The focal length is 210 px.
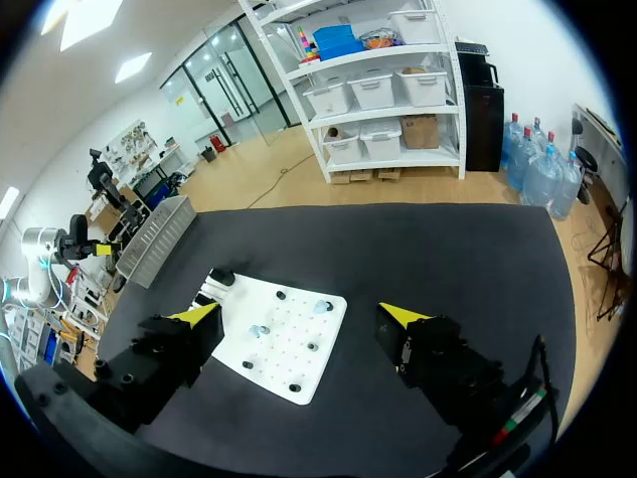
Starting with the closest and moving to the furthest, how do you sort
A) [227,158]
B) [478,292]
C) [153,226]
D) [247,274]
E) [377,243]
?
[478,292], [377,243], [247,274], [153,226], [227,158]

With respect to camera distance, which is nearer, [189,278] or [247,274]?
[247,274]

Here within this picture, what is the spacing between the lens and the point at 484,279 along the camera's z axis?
0.733 ft

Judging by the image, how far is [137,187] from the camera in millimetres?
2551

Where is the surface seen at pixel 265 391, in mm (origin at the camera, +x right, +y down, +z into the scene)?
(-69, 210, 229)

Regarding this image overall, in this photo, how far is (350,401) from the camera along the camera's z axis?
195 mm

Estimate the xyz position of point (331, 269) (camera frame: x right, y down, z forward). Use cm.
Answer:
(2.0, 4.7, 33.0)

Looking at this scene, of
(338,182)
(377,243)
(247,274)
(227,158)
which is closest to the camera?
(377,243)

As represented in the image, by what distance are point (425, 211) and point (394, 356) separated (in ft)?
1.02

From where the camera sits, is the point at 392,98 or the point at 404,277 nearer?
the point at 404,277

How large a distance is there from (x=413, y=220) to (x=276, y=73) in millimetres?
3498

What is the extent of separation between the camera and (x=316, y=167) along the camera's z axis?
2.08 metres

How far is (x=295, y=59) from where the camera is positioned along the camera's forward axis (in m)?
1.28

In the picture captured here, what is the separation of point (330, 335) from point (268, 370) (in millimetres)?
100

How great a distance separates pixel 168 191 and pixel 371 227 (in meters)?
4.05

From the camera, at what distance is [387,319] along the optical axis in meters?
0.09

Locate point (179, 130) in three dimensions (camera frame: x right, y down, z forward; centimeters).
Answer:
(-306.5, -241.8, 353.9)

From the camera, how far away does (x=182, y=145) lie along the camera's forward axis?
3663mm

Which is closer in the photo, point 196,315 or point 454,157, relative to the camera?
point 196,315

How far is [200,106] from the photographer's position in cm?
321.9

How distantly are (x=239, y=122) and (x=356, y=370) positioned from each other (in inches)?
172.20

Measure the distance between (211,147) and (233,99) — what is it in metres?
1.17

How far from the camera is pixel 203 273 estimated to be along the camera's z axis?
0.43m
